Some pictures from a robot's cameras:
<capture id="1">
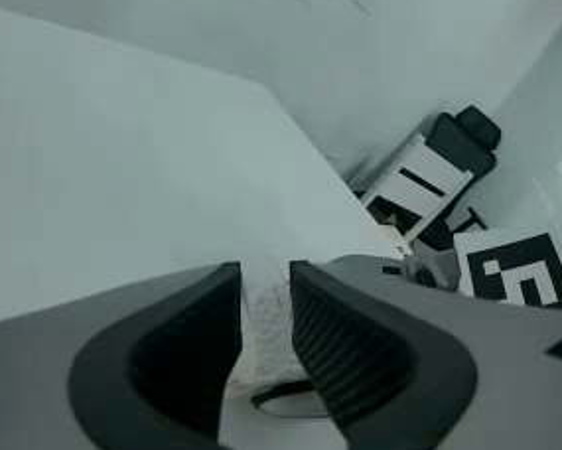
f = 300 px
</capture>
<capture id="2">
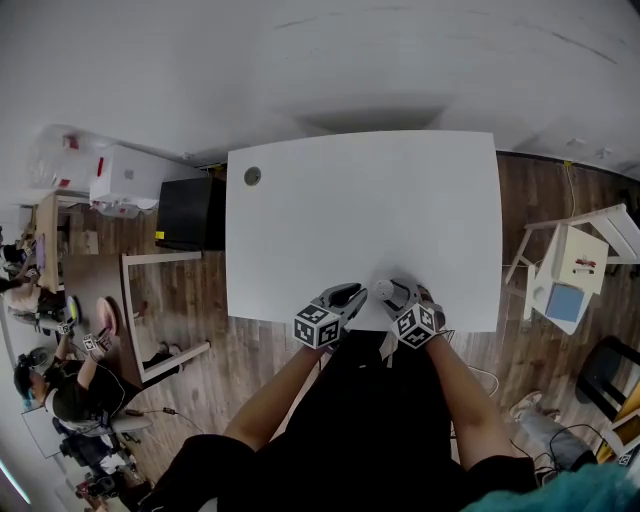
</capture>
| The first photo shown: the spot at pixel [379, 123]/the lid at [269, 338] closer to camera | lid at [269, 338] |
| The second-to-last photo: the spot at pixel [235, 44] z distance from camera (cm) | 69.9 |
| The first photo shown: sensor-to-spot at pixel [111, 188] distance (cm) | 24.2 |
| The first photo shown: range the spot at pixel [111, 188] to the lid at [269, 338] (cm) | 18.4 |
